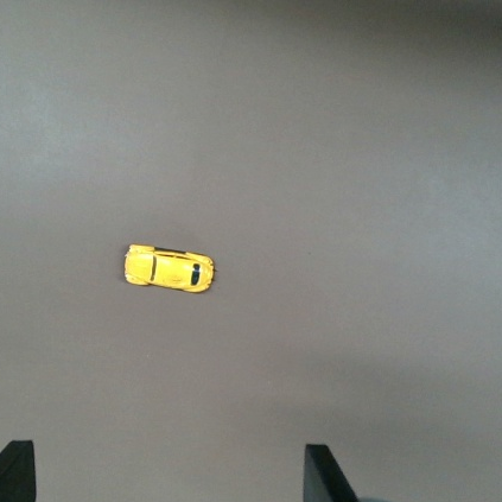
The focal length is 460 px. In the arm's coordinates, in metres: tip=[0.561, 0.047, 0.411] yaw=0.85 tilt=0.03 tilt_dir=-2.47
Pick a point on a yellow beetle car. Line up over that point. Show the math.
Yellow beetle car: pixel (148, 266)
Where the gripper would land: (201, 297)
Error right in the picture ~ -0.061 m
Error up in the picture ~ 0.042 m
Picture right, in the arm's axes = (cos(yaw), sin(yaw)) = (cos(0.85), sin(0.85)) = (0.660, 0.751)
Picture up, in the arm's axes = (-sin(yaw), cos(yaw)) = (-0.751, 0.660)
Move = error right * picture right + error up * picture up = -0.061 * (0.660, 0.751) + 0.042 * (-0.751, 0.660) = (-0.072, -0.018) m
Goal = tip + move = (0.561, 0.047) + (-0.072, -0.018) = (0.489, 0.029) m
Length of the move = sqrt((-0.072)**2 + (-0.018)**2) = 0.074 m
Lined up to begin with (within 0.02 m)? 0.074 >= 0.02, so no
